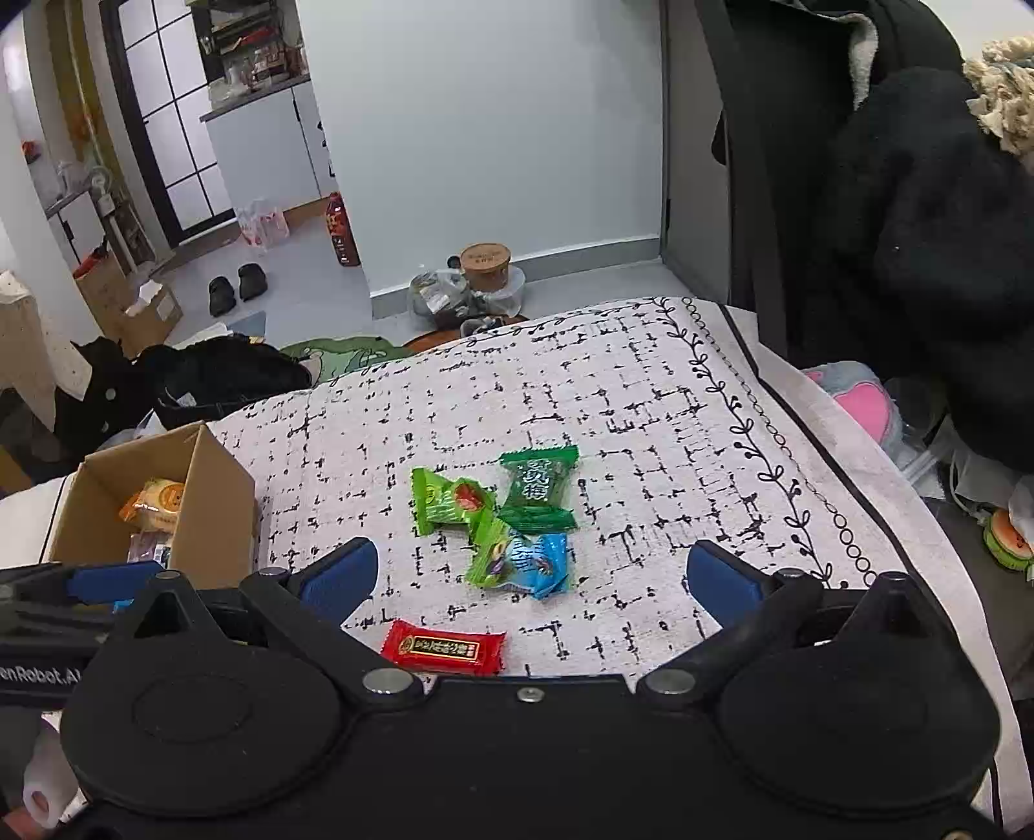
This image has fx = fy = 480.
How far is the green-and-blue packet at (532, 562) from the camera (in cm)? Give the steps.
Actual span ≈ 5.5 cm
Edge pixels: (477, 550), (566, 570)
Span in the image = √((566 - 477)² + (570 - 550)²) = 91 px
Distance = focal length · actual span / span in the image = 480 · 5.5 / 91 = 29.0 cm
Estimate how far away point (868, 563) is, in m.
0.238
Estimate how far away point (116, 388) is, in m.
1.042
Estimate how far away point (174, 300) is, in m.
1.567
